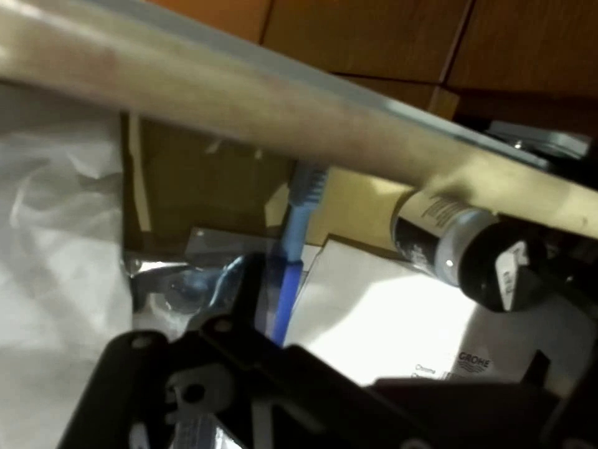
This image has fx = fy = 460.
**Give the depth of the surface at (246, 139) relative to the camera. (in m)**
0.077 m

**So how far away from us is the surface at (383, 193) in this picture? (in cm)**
18.1 cm

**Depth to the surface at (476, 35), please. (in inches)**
7.3 in

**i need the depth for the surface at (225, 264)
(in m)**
0.157 m

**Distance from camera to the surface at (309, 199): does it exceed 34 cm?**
no

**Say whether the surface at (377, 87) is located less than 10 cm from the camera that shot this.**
no

